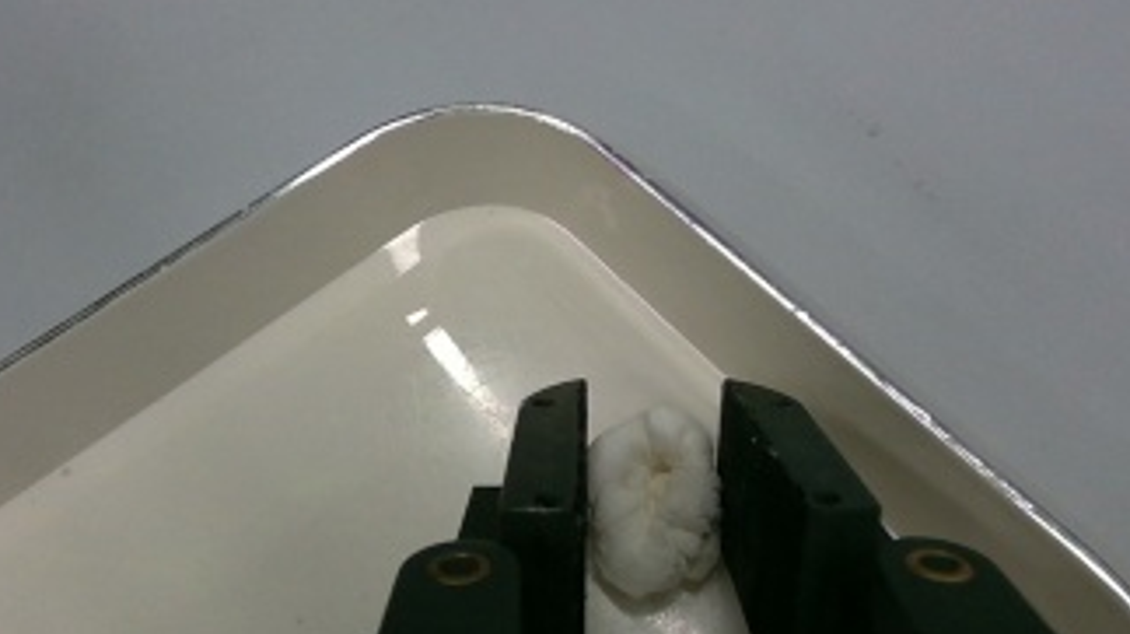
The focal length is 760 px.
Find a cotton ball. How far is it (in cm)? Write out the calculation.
Location: (648, 460)
Edge pixels: (649, 411), (659, 593)
Span in pixels = √((659 - 649)² + (593 - 411)²) = 182 px
Actual span ≈ 2.2 cm
Distance = focal length × actual span / span in pixels = 760 × 2.2 / 182 = 9.2 cm
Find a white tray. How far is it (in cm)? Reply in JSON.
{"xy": [155, 506], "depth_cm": 12.0}
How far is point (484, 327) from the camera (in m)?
0.131
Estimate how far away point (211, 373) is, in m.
0.131
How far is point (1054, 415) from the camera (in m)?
0.119
